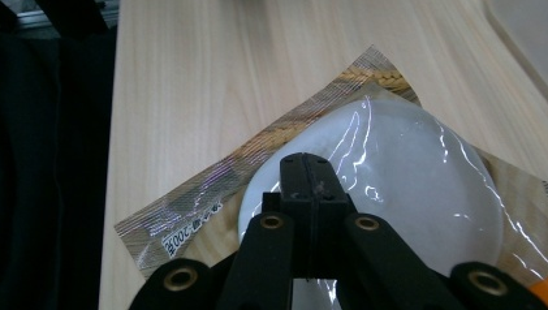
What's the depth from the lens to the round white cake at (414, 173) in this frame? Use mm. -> The camera is 115 mm from the round white cake at (414, 173).
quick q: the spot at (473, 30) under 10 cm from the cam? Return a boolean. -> false
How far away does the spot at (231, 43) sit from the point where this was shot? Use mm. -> 173 mm or so.
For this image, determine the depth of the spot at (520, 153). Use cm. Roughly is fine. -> Somewhere near 14 cm.
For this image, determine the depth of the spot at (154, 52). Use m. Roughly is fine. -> About 0.17 m from the camera.
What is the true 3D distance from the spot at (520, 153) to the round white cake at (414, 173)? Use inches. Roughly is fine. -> The distance is about 3 in.
